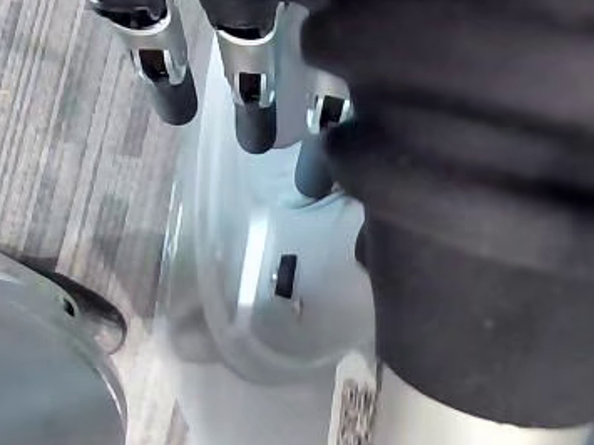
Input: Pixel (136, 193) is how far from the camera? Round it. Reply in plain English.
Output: 64 cm, roughly.
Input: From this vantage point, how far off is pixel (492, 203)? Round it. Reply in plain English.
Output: The depth is 5 cm.
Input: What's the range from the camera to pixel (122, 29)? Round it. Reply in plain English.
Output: The depth is 14 cm.
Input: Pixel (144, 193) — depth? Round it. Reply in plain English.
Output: About 64 cm.
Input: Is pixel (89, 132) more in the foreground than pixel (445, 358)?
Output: no
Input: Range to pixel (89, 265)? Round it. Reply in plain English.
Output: Roughly 62 cm.
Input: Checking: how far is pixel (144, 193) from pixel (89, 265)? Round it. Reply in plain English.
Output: 10 cm
